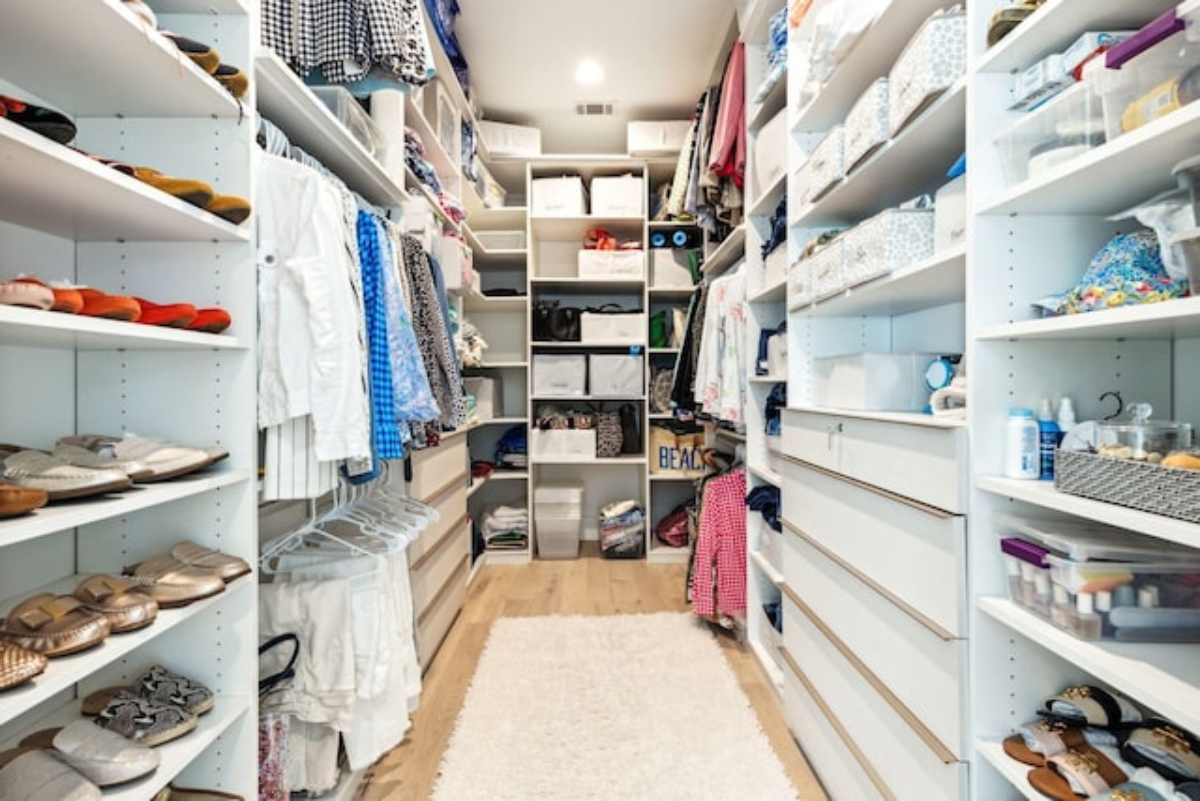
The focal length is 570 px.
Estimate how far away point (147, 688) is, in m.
1.034
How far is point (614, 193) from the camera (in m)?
3.334
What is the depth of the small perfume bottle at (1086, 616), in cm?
77.4
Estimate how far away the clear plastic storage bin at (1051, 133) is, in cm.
82.3
